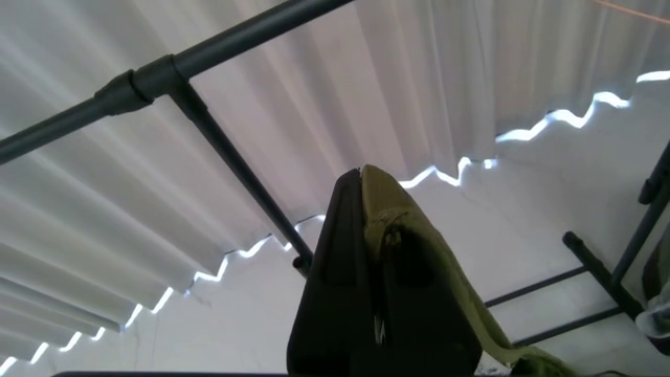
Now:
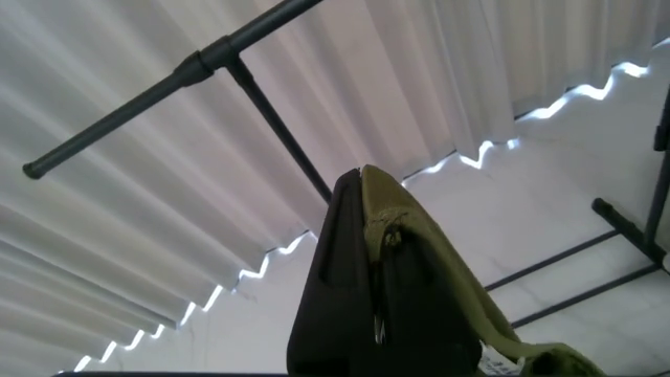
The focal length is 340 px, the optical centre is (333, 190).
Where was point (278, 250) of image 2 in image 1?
[238, 253]
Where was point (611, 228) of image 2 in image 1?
[580, 265]
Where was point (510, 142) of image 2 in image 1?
[487, 162]
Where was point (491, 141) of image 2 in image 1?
[469, 159]
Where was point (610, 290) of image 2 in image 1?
[574, 330]
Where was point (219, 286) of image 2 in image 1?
[170, 288]
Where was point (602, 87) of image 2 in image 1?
[582, 115]
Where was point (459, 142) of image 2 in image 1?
[437, 157]
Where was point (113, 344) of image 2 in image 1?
[45, 345]
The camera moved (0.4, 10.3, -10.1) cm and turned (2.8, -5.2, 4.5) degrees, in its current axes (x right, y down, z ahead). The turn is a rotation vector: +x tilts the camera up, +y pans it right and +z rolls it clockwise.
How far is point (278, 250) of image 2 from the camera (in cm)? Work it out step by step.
Same point in image 1: (238, 253)
Lens distortion: small
Without the rotation = (238, 253) rotated by (-2.8, 5.2, -4.5) degrees = (275, 275)
Shift in y = 275 − 250 = 25 px
Pixels from centre = 275 − 190 = 85 px
Depth = (focal length × move down − pixels from centre × move ahead) ÷ shift = (340 × 10.3 − 85 × (-10.1)) ÷ 25 = (3502 − (-858.5)) ÷ 25 = 4360.5 ÷ 25 = 174.4 cm
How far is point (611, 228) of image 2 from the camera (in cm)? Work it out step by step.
Same point in image 1: (580, 265)
Lens distortion: small
Without the rotation = (580, 265) rotated by (-2.8, 5.2, -4.5) degrees = (640, 266)
Shift in y = 266 − 228 = 38 px
Pixels from centre = 266 − 190 = 76 px
Depth = (focal length × move down − pixels from centre × move ahead) ÷ shift = (340 × 10.3 − 76 × (-10.1)) ÷ 38 = (3502 − (-767.6)) ÷ 38 = 4269.6 ÷ 38 = 112.4 cm
